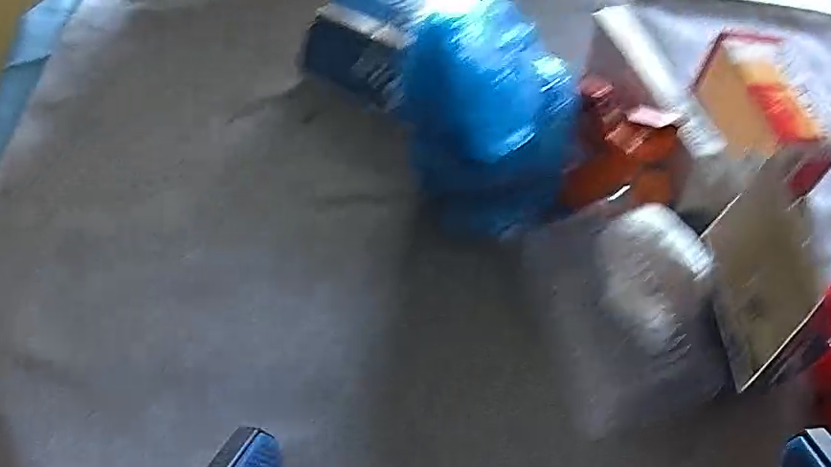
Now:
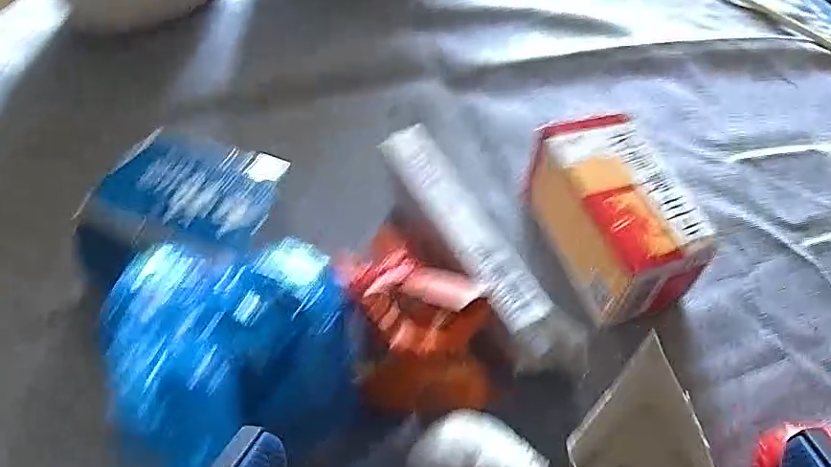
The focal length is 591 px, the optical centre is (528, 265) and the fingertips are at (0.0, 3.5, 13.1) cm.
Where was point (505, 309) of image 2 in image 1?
[690, 140]
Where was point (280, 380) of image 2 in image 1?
[522, 137]
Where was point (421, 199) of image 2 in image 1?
[627, 55]
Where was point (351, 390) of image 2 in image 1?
[562, 176]
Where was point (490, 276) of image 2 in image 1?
[682, 112]
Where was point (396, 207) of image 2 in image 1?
[597, 65]
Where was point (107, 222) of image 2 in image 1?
[346, 22]
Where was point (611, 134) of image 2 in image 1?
[771, 49]
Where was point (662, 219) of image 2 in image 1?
[806, 116]
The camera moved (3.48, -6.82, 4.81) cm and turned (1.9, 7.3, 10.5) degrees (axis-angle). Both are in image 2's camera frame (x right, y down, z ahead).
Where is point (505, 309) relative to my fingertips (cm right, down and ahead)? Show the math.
Same point in image 1: (690, 140)
Lens distortion: small
With the camera's turn undone = (690, 140) rotated by (-1.9, -7.3, -10.5) degrees = (588, 143)
Parallax in y = 143 - 309 = -166 px
Pixels from centre = 143 - 265 = -122 px
Depth = (focal length * move down - pixels from centre * move ahead) / parallax = (591 * (-6.82) - (-122) * 4.81) / (-166) = (-4030.62 - (-586.82)) / (-166) = -3443.8 / (-166) = 20.7 cm
Right of the camera = (x - centre x) * depth / focal length = (505 - 528) * 20.7 / 591 = -0.8 cm
Down from the camera = (y - centre y) * depth / focal length = (309 - 265) * 20.7 / 591 = 1.5 cm
From the fingertips = (right, down, depth) - fingertips = (-0.8, 1.5, 20.7) - (0.0, 3.5, 13.1) = (-0.8, -2.0, 7.6) cm
If I closed now, would that point be between the fingertips? no
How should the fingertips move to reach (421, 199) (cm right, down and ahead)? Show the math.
Same point in image 1: (627, 55)
Lens distortion: too large to triangulate
Estimated depth: about 22.3 cm
Right of the camera = (x - centre x) * depth / focal length = (421 - 528) * 22.3 / 591 = -4.0 cm
Down from the camera = (y - centre y) * depth / focal length = (199 - 265) * 22.3 / 591 = -2.5 cm
From the fingertips = (right, down, depth) - fingertips = (-4.0, -2.5, 22.3) - (0.0, 3.5, 13.1) = (-4.0, -6.0, 9.2) cm
If I closed now, would that point be between the fingertips? no
